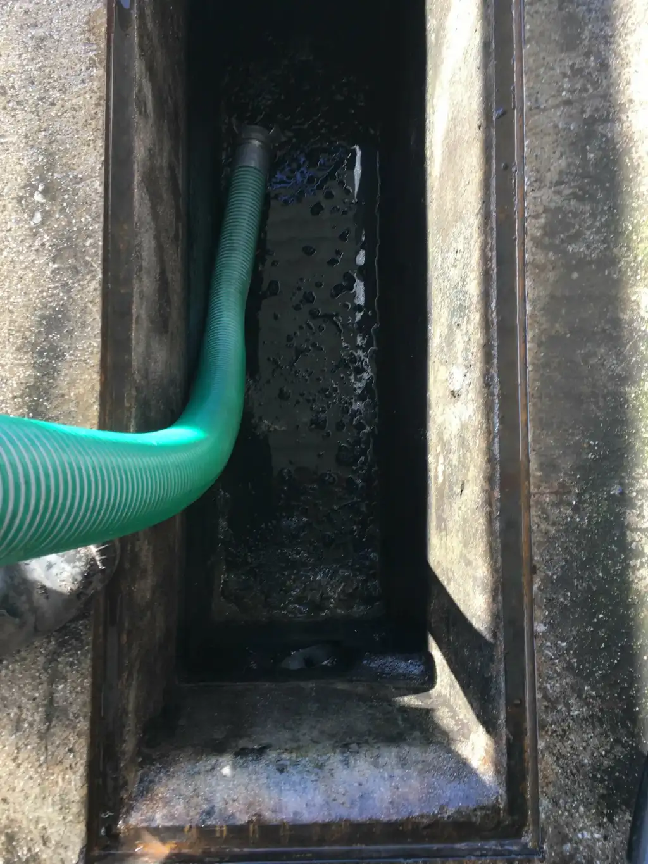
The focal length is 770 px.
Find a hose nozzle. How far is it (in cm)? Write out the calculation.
Position in the image: (255, 147)
Endpoints: (235, 168), (273, 126)
Apparent span = sqrt((273 - 235)^2 + (168 - 126)^2) = 57 px
Actual span ≈ 14.0 cm
Distance = focal length * actual span / apparent span = 770 * 14.0 / 57 = 189.1 cm
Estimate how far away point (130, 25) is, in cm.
144.4
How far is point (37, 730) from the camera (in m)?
1.306
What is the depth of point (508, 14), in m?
1.414
